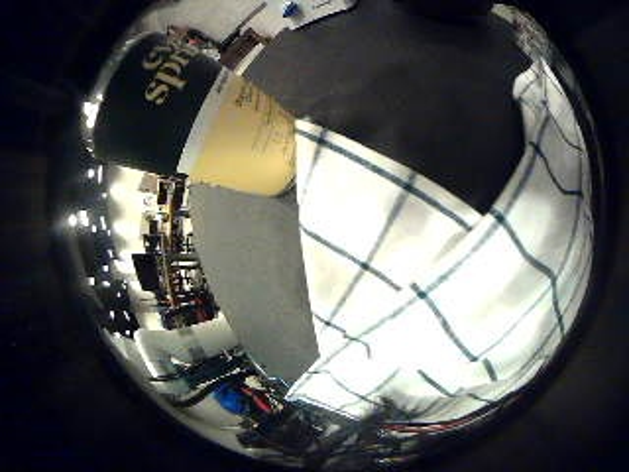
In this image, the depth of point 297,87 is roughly 164 millimeters.
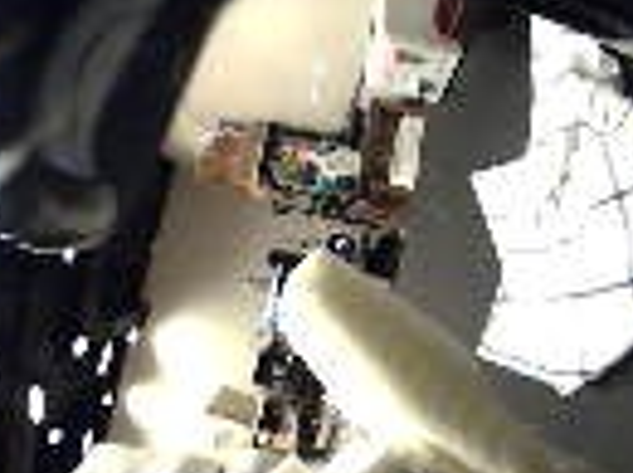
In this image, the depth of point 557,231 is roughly 331 millimeters.
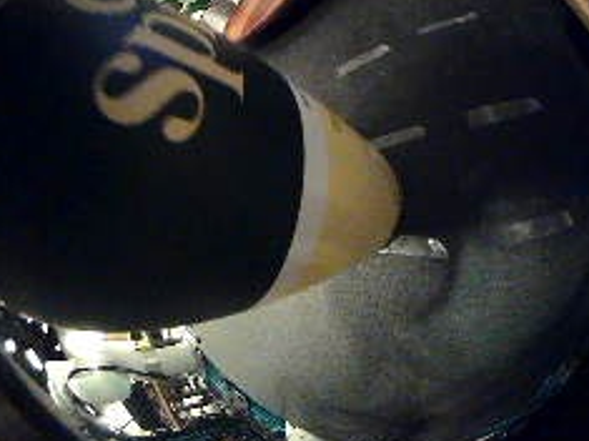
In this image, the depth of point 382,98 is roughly 102 millimeters.
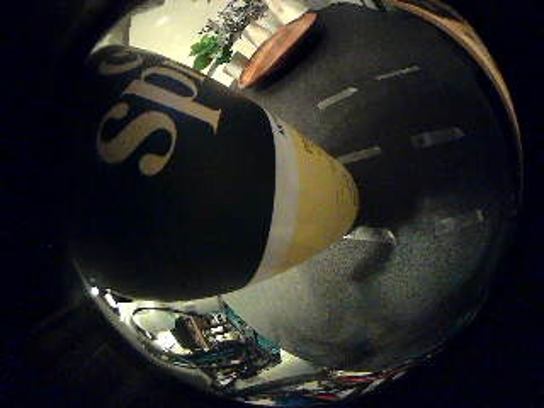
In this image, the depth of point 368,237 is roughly 81 millimeters.
